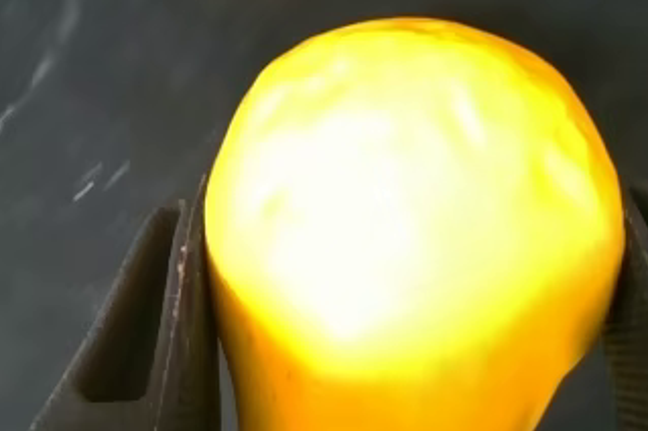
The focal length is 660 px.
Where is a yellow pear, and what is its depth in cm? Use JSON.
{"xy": [413, 212], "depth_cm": 8.7}
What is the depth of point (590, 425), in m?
0.22
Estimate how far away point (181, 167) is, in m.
0.17
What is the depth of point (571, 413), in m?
0.21
